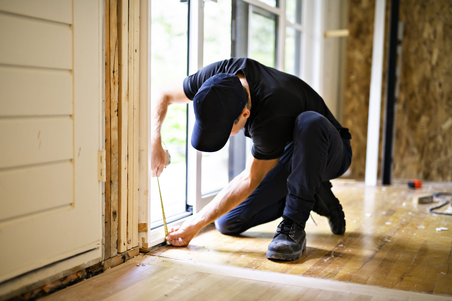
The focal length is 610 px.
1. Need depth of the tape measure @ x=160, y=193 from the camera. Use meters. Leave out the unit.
2.24
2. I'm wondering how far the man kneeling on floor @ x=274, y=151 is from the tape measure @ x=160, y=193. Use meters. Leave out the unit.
0.45
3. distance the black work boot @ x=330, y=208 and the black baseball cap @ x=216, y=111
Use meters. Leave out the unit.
0.78
